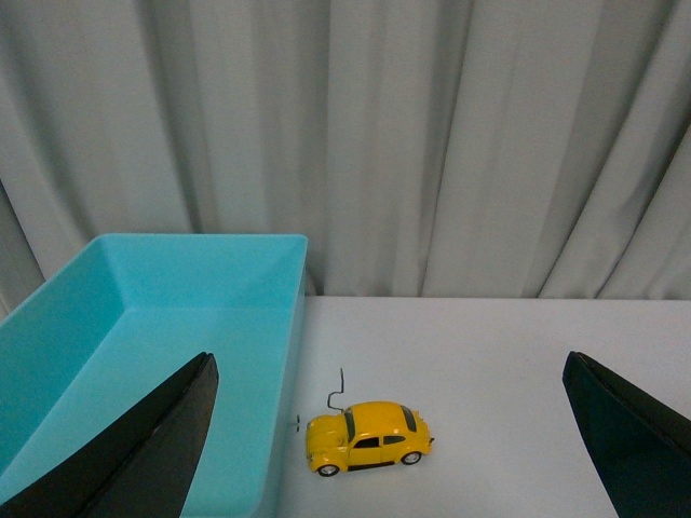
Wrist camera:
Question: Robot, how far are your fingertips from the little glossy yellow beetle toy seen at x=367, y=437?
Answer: 0.264 m.

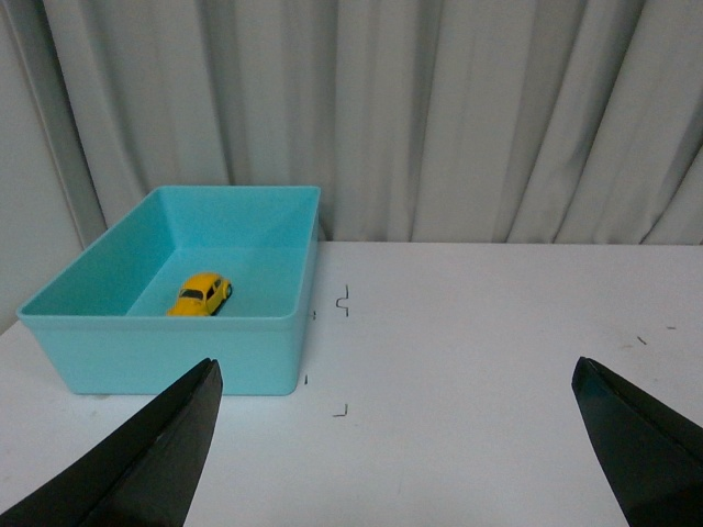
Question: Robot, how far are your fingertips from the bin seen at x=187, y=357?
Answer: 0.329 m.

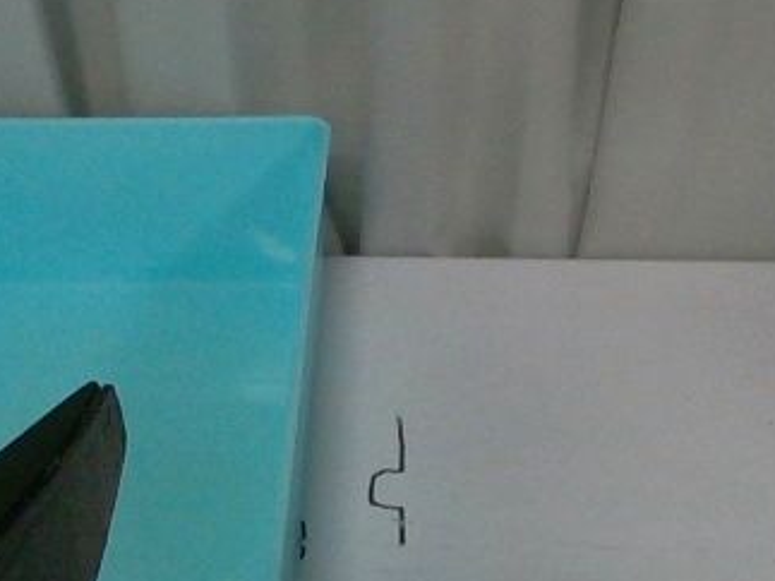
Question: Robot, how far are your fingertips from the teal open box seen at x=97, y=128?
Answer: 0.419 m.

